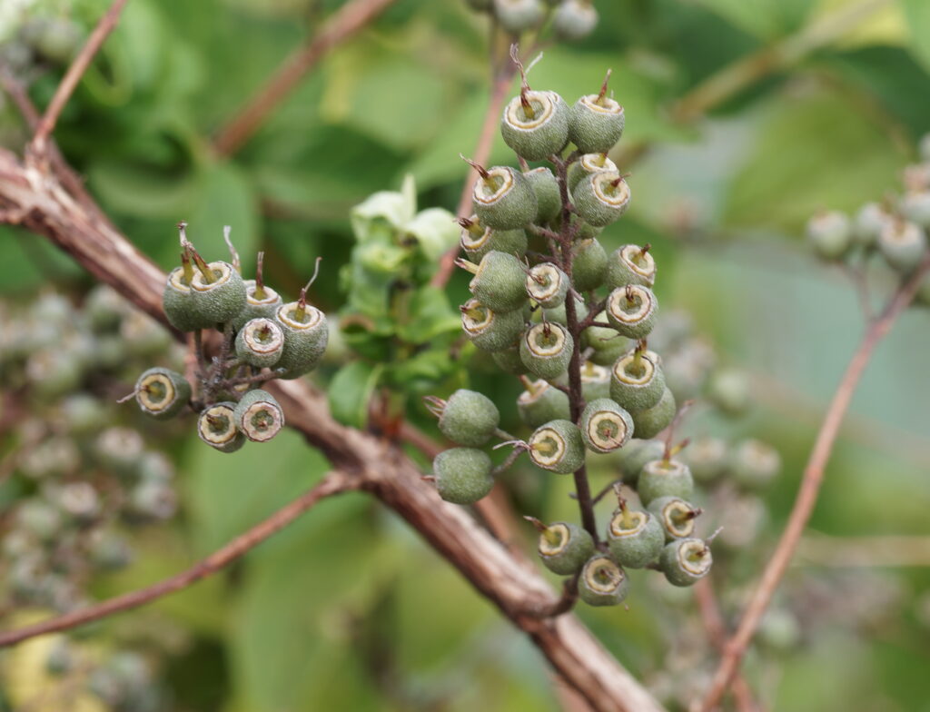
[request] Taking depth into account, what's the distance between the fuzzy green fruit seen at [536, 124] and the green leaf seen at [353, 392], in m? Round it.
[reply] 0.04 m
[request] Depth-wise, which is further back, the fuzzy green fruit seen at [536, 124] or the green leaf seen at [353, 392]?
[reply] The green leaf
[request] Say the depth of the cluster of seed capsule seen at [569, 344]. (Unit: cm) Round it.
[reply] 13 cm
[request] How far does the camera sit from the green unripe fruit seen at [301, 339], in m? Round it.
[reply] 0.13 m
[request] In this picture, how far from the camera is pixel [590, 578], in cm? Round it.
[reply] 13 cm
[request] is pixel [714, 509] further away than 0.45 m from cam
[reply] No
